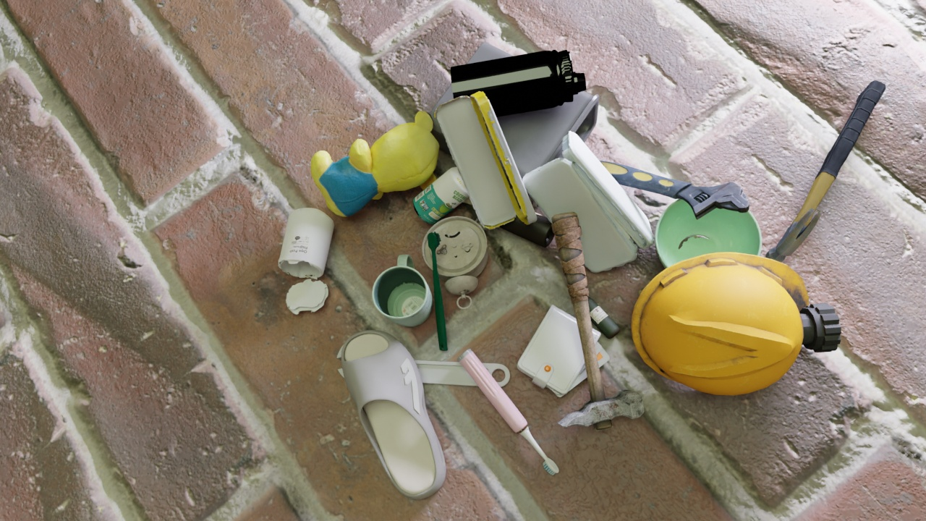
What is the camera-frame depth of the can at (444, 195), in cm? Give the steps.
Edge pixels: (415, 211), (464, 182)
Actual size parallel to the image plane ≈ 9.2 cm
Size in pixels = √((464 − 415)² + (211 − 182)²) = 57 px
Focal length ≈ 660 px
Distance from the camera = focal length × actual size / size in pixels = 660 × 9.2 / 57 = 106.5 cm
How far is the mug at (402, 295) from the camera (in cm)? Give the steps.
Edge pixels: (381, 272), (427, 318)
Actual size parallel to the image plane ≈ 10.1 cm
Size in pixels = √((427 − 381)² + (318 − 272)²) = 65 px
Distance from the camera = focal length × actual size / size in pixels = 660 × 10.1 / 65 = 102.6 cm
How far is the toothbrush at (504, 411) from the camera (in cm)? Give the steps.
Edge pixels: (463, 352), (555, 474)
Actual size parallel to the image plane ≈ 22.8 cm
Size in pixels = √((555 − 463)² + (474 − 352)²) = 153 px
Distance from the camera = focal length × actual size / size in pixels = 660 × 22.8 / 153 = 98.4 cm
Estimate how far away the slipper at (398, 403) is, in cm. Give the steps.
Edge pixels: (364, 331), (430, 495)
Actual size parallel to the image plane ≈ 26.2 cm
Size in pixels = √((430 − 364)² + (495 − 331)²) = 177 px
Distance from the camera = focal length × actual size / size in pixels = 660 × 26.2 / 177 = 97.7 cm
